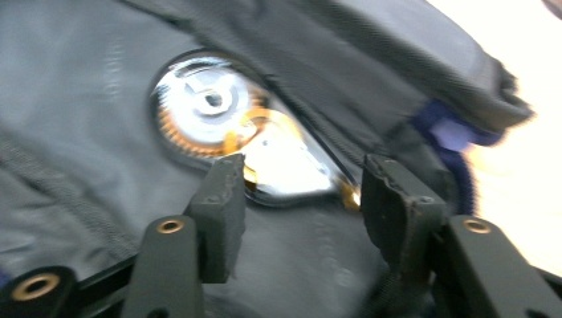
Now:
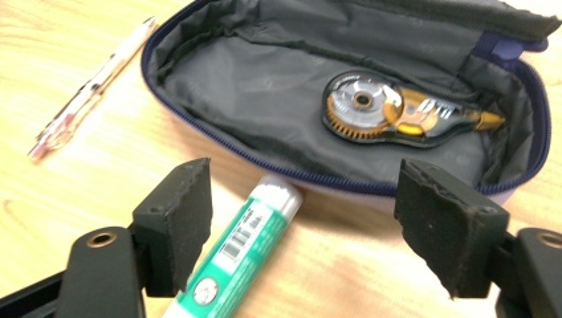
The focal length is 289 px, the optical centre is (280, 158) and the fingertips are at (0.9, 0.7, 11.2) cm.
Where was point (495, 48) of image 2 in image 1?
[435, 125]
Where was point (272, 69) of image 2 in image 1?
[128, 56]
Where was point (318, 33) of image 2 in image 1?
[220, 15]
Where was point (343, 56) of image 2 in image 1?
[240, 57]
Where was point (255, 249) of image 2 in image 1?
out of view
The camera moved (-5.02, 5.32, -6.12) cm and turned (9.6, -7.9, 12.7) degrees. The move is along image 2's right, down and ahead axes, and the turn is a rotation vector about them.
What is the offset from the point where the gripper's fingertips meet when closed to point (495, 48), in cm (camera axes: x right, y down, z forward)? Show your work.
Same point in image 1: (435, 125)
Lens distortion: small
With the camera's turn undone = (435, 125) rotated by (-9.6, 7.9, -12.7) degrees = (481, 132)
Parallax in y = 132 − 48 = 84 px
Pixels from centre = 132 − 158 = -26 px
Depth = (focal length × move down − pixels from centre × move ahead) ÷ parallax = (289 × 5.32 − (-26) × (-6.12)) ÷ 84 = (1537.48 − 159.12) ÷ 84 = 1378.36 ÷ 84 = 16.4 cm
Right of the camera = (x − centre x) × depth ÷ focal length = (495 − 280) × 16.4 ÷ 289 = 12.2 cm
Down from the camera = (y − centre y) × depth ÷ focal length = (48 − 158) × 16.4 ÷ 289 = -6.2 cm
Offset = (right, down, depth) − fingertips = (12.2, -6.2, 16.4) − (0.9, 0.7, 11.2) = (11.3, -6.9, 5.2) cm
Would closing now pinch that exact spot? no
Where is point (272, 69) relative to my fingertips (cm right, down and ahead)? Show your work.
Same point in image 1: (128, 56)
Lens distortion: small
With the camera's turn undone = (128, 56) rotated by (-9.6, 7.9, -12.7) degrees = (168, 140)
Parallax in x = 168 − 272 = -104 px
Pixels from centre = 168 − 280 = -112 px
Depth = (focal length × move right − pixels from centre × move ahead) ÷ parallax = (289 × (-5.02) − (-112) × (-6.12)) ÷ (-104) = (-1450.78 − 685.44) ÷ (-104) = -2136.22 ÷ (-104) = 20.5 cm
Right of the camera = (x − centre x) × depth ÷ focal length = (272 − 280) × 20.5 ÷ 289 = -0.6 cm
Down from the camera = (y − centre y) × depth ÷ focal length = (69 − 158) × 20.5 ÷ 289 = -6.3 cm
Offset = (right, down, depth) − fingertips = (-0.6, -6.3, 20.5) − (0.9, 0.7, 11.2) = (-1.5, -7.0, 9.3) cm
Would closing now pinch that exact spot? no
